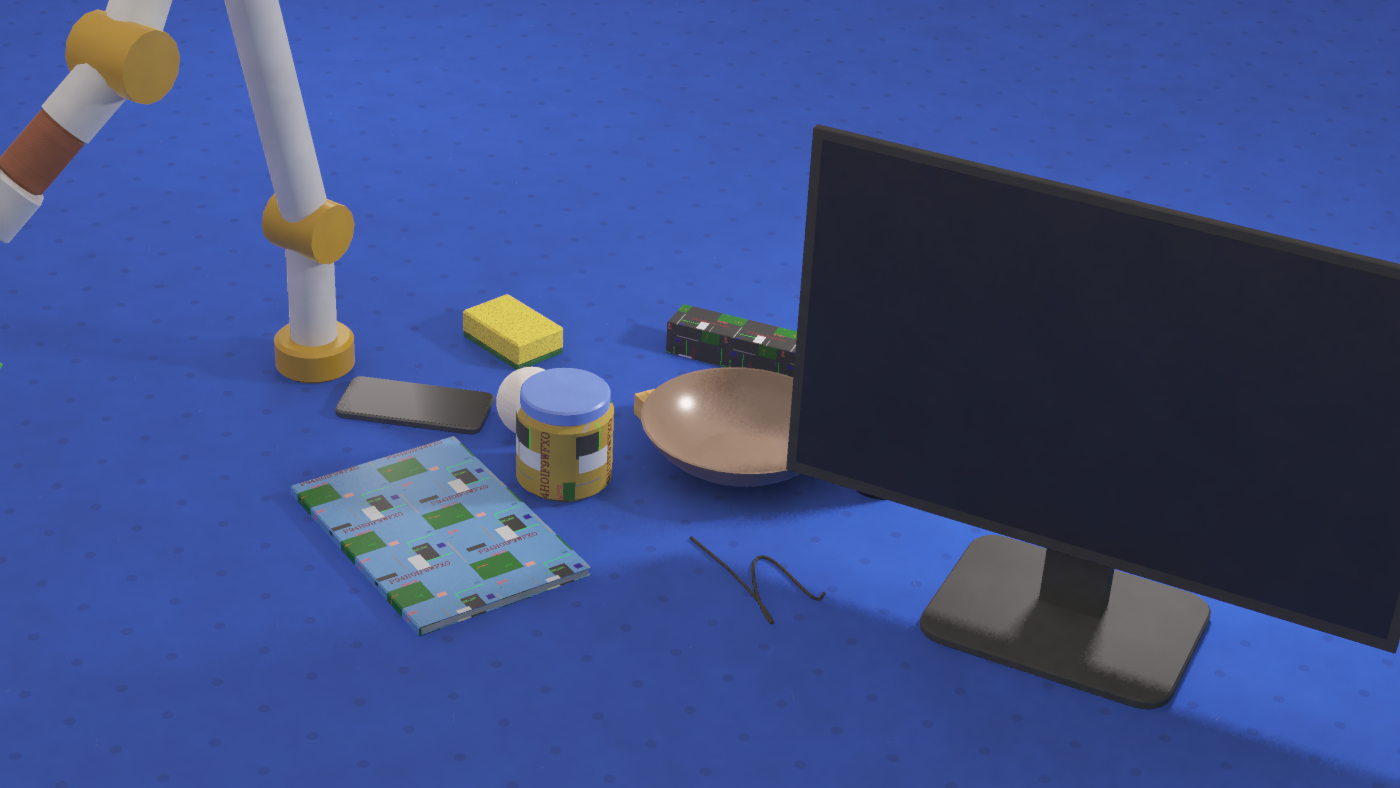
I want to know how far the point at (224,13) is from the book at (439,534). (Unit: metres) Number only.
1.29
Is the book at (439,534) nearer to the camera than the point at (224,13), or the other way round?
book at (439,534)
How far does the bowl at (723,424) lie from the point of view of this shot (metres)? Number only.
2.13
